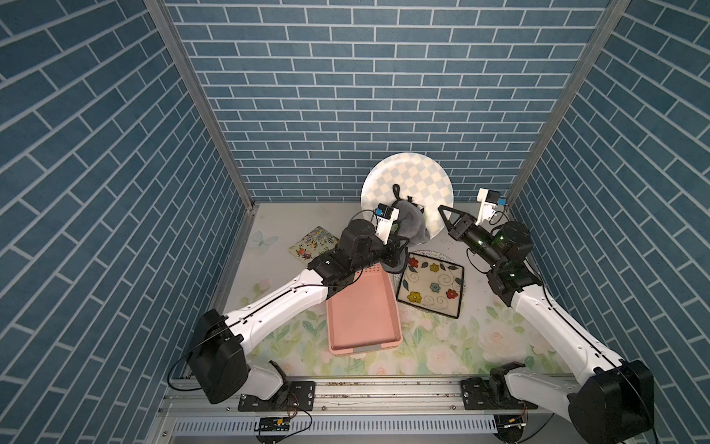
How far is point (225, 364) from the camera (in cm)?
39.8
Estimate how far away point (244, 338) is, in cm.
42.1
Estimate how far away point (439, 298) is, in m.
0.925
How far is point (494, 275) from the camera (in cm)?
59.9
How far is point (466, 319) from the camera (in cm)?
89.7
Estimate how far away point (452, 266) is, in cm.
99.9
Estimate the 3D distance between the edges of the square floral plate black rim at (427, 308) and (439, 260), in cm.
19.0
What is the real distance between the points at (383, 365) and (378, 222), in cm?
45.0
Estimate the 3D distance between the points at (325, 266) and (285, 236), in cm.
58.5
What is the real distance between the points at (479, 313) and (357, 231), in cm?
60.0
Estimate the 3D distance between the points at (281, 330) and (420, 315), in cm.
45.4
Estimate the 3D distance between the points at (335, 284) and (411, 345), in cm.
43.5
